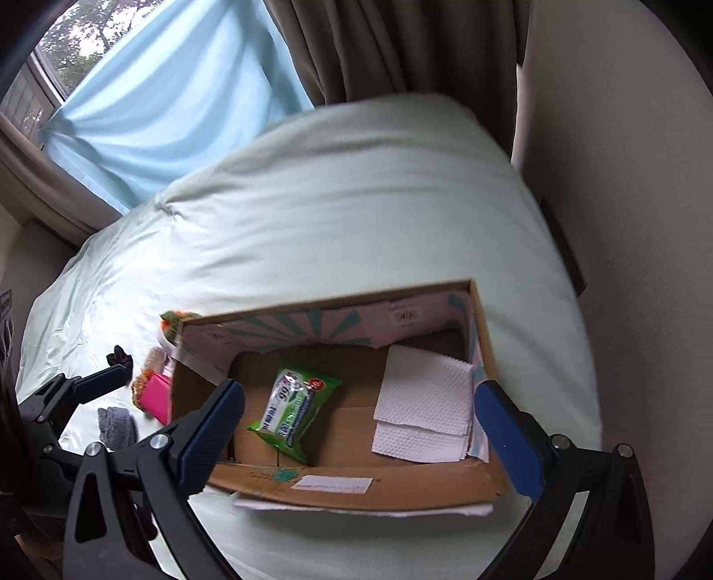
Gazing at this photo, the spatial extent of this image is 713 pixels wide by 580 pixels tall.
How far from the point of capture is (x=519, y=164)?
0.578 meters

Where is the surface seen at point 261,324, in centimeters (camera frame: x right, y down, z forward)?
(-9.5, 1.9, 26.3)

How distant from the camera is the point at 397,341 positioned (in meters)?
0.285

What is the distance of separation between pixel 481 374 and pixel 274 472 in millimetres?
215

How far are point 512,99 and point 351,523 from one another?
0.847 m

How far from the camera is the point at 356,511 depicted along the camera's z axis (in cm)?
15.1

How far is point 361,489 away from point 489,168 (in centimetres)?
45.3

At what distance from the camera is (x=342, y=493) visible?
0.178m

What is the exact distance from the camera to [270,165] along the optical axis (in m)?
0.498

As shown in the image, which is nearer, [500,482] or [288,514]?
[500,482]

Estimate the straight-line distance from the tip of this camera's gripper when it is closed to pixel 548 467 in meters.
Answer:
0.093

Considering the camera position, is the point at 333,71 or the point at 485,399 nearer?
the point at 485,399

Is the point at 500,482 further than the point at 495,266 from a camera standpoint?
No

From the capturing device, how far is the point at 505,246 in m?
0.302

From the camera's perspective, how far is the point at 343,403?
0.926 feet

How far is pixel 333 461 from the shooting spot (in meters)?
0.259

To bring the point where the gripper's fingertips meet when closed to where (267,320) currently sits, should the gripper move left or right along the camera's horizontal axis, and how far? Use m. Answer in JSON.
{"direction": "left", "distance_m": 0.089}

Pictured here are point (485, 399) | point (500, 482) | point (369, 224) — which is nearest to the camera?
point (485, 399)

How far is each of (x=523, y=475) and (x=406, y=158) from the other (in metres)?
0.460

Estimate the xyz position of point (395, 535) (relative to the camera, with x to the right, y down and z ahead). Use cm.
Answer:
(4.0, 23.7, 20.6)

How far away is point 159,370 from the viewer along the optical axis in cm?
38.2

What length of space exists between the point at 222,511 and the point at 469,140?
696mm

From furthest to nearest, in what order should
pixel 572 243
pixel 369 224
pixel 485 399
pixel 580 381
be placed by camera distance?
pixel 572 243
pixel 369 224
pixel 580 381
pixel 485 399

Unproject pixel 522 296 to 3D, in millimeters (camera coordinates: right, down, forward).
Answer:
(189, -10, 271)

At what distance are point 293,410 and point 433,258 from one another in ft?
0.779

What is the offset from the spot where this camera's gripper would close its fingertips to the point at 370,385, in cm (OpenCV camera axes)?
(1.3, 4.9, 15.3)

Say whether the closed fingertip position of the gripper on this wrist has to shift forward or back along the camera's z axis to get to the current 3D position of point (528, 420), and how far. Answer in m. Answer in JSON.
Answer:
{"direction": "back", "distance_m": 0.055}
